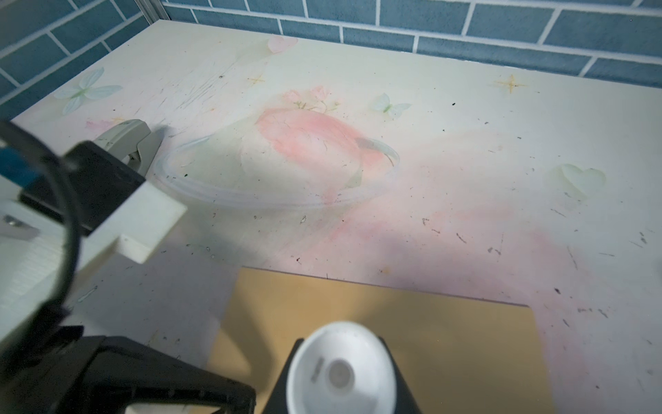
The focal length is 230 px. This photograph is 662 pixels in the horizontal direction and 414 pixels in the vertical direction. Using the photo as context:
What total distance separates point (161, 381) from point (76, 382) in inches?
1.09

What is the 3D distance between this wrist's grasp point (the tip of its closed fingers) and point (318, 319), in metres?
0.083

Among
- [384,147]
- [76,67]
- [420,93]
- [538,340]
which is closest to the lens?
[538,340]

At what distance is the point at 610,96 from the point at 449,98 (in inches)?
6.50

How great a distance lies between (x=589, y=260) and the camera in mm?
176

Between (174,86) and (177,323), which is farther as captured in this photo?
(174,86)

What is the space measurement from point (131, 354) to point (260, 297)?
0.275 feet

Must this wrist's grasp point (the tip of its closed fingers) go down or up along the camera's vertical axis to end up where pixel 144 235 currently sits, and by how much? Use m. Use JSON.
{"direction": "up", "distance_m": 0.043}

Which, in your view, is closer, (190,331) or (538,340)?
(538,340)

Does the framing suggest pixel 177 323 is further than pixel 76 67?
No

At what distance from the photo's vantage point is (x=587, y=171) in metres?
0.213

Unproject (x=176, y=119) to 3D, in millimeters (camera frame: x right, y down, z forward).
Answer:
(-213, -121, 309)

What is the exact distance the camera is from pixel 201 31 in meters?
0.431

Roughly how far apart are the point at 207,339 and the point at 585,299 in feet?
0.901

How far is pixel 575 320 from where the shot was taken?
158 mm

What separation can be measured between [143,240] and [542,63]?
0.460m

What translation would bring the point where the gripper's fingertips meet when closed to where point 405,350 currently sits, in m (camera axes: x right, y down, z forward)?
(0.048, 0.034, 0.064)

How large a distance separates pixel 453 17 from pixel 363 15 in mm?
130

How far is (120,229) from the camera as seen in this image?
0.097m

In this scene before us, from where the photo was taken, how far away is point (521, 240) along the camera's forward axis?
0.188 m

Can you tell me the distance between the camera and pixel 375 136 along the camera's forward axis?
0.854 ft

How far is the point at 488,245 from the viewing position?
18.9 cm

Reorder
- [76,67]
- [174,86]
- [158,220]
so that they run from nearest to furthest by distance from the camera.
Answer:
1. [158,220]
2. [174,86]
3. [76,67]

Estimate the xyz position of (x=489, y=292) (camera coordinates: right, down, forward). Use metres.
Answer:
(0.113, 0.051, 0.172)

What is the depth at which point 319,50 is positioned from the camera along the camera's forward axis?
35.8 cm

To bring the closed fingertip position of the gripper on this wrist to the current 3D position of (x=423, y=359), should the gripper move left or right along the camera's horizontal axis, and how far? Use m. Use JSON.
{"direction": "right", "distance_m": 0.059}

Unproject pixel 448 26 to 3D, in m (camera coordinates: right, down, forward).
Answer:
(0.155, -0.247, 0.323)
